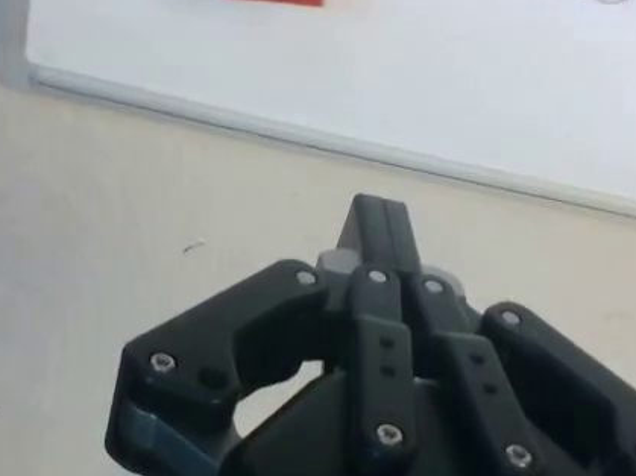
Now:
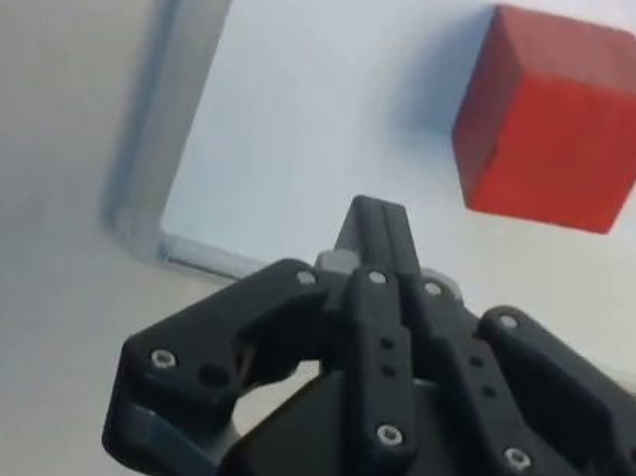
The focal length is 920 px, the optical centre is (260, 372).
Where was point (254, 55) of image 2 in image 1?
out of view
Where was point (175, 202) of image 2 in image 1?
[32, 34]
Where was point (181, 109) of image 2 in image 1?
out of view
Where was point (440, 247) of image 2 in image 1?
[240, 52]
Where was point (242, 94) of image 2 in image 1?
out of view
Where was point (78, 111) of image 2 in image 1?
out of view
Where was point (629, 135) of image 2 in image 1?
out of view
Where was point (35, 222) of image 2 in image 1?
out of view
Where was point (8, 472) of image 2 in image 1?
out of view
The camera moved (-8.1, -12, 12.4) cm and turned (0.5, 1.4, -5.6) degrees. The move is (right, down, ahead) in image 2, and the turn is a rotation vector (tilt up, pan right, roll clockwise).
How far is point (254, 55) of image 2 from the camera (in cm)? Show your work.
Same point in image 1: out of view, so can't triangulate
Depth ≈ 32.9 cm
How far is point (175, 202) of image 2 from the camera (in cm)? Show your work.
Same point in image 1: (32, 34)
Lens distortion: small
With the camera's turn undone = (32, 34) rotated by (-0.5, -1.4, 5.6) degrees = (43, 19)
Parallax in y = 19 - 202 = -183 px
Pixels from centre = 19 - 372 = -353 px
Depth = (focal length · move down - pixels from centre · move ahead) / parallax = (920 · (-12) - (-353) · 12.4) / (-183) = (-11040 - (-4377.2)) / (-183) = -6662.8 / (-183) = 36.4 cm
